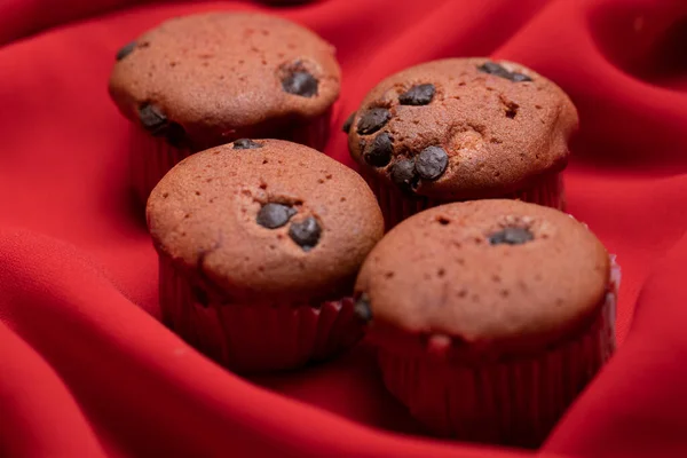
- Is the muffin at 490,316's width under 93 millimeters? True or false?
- true
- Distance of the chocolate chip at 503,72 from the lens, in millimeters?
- 435 millimeters
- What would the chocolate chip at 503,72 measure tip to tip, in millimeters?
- 17 millimeters
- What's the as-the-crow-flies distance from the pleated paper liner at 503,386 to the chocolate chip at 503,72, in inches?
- 4.9 inches
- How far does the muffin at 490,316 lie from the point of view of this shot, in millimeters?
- 334 millimeters
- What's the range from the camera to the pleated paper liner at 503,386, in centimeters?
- 34.8 centimeters
